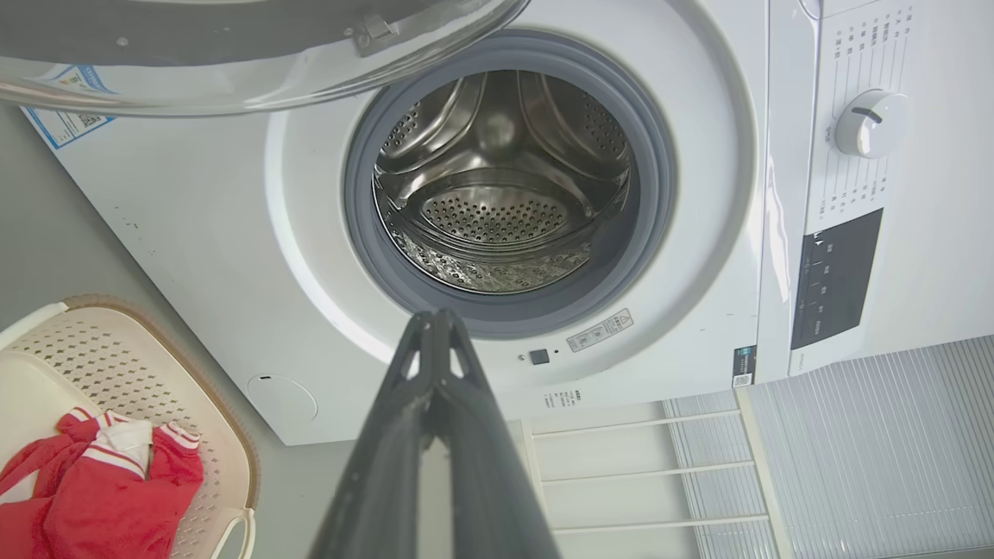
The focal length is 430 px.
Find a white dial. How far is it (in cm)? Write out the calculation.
Pixel: (872, 122)
Edge pixels: (866, 157), (878, 90)
Size in the image = sqrt((878 - 866)**2 + (157 - 90)**2) = 68 px
Actual size ~ 5.7 cm
Depth = focal length * actual size / size in the image = 430 * 5.7 / 68 = 36.0 cm
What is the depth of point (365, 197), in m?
0.469
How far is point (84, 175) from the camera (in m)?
0.480
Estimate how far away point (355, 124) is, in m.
0.427
